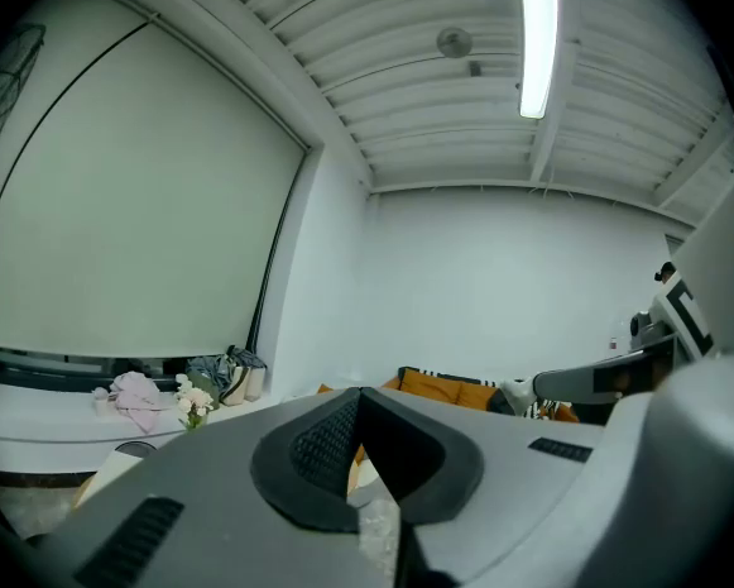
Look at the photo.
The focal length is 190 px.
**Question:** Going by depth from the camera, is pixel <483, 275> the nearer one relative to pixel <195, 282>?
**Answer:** nope

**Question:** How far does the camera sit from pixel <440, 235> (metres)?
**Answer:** 1.90 meters

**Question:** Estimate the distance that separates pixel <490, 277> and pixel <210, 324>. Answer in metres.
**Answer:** 2.29 meters

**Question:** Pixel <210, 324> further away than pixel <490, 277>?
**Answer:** nope

